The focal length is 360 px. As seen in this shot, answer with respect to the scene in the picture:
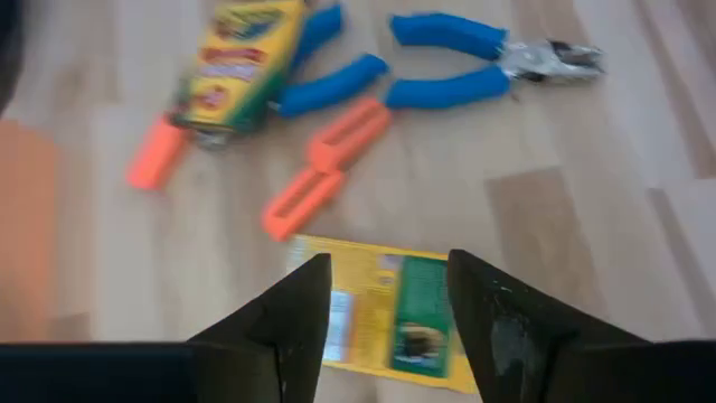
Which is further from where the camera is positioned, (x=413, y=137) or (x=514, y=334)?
(x=413, y=137)

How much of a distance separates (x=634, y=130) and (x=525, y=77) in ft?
0.237

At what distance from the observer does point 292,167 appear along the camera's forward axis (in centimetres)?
23.8

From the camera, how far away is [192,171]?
246 mm

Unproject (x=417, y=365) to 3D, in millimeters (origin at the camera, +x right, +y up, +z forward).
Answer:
(31, -87, 196)

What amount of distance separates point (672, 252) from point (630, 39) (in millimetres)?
135

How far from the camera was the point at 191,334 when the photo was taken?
0.729 feet

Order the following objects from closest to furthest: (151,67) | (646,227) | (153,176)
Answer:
1. (646,227)
2. (153,176)
3. (151,67)

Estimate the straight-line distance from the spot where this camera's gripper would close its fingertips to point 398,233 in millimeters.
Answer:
111

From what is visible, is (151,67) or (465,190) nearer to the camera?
(465,190)

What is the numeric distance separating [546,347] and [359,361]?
0.156 metres

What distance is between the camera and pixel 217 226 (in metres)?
0.235

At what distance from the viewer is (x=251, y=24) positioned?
0.780 ft

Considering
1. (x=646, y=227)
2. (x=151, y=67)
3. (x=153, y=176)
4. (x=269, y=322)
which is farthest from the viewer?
(x=151, y=67)

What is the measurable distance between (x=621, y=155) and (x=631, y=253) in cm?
5.9

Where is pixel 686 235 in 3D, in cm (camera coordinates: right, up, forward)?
(18.2, -1.7, 20.1)

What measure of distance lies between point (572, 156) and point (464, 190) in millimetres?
68

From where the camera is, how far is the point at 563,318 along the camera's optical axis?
6.5 centimetres

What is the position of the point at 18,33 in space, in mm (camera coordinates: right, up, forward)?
(-276, 139, 291)

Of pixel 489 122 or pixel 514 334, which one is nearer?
pixel 514 334

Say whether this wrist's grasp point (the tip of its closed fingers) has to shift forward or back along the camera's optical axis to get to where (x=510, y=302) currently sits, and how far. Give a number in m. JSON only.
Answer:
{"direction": "back", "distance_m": 0.038}

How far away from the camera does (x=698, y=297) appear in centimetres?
19.3

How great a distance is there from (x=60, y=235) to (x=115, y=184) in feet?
0.167

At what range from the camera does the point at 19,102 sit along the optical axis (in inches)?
10.87

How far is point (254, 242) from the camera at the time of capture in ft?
0.754

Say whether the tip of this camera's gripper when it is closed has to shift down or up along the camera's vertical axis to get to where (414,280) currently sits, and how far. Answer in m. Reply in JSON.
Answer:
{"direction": "down", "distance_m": 0.023}

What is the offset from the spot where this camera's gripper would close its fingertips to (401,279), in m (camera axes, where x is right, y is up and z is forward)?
(0.013, -0.023, 0.097)
